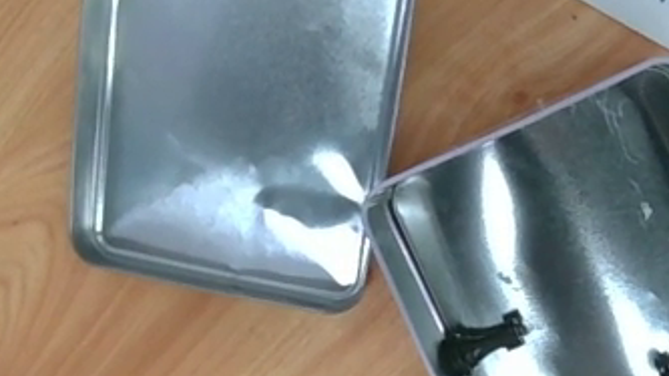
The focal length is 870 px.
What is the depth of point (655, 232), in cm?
32.0
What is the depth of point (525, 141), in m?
0.318
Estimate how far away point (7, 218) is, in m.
0.349
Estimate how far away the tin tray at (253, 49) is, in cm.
33.1
